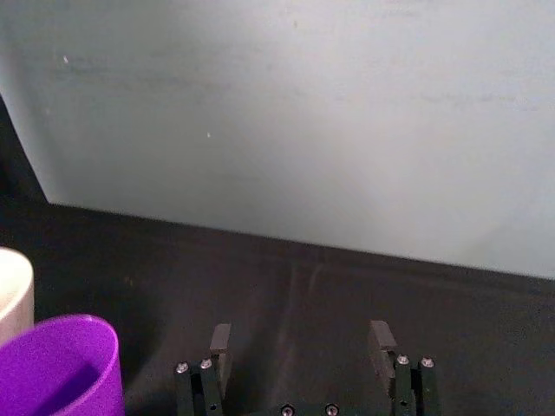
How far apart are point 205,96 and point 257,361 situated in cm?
55.8

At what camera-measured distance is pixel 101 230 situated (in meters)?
0.439

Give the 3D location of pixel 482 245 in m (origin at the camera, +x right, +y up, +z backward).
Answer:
(0.415, -0.075, -0.684)

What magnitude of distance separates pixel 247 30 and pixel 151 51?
8.13 inches

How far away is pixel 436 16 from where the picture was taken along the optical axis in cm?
53.7

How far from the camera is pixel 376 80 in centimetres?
59.8

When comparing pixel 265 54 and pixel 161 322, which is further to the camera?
pixel 265 54

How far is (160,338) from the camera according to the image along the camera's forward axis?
0.288 m

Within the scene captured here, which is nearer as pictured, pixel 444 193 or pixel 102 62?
pixel 444 193

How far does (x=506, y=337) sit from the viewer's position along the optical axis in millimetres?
300

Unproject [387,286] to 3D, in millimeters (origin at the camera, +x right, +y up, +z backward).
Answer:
(113, -80, -350)

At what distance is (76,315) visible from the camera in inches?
12.23

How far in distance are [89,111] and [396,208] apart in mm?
710

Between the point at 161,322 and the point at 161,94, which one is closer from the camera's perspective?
the point at 161,322

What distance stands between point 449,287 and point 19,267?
15.19 inches

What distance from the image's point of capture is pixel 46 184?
0.907 m

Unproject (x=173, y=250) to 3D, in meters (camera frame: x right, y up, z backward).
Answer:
(-0.120, -0.049, -0.397)

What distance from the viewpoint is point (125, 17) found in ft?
2.169

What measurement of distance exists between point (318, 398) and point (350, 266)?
0.158m

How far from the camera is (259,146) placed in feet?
2.311

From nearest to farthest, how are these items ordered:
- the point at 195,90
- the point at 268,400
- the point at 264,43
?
1. the point at 268,400
2. the point at 264,43
3. the point at 195,90

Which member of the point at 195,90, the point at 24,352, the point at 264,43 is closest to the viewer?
the point at 24,352

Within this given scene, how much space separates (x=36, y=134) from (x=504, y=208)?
1065 mm
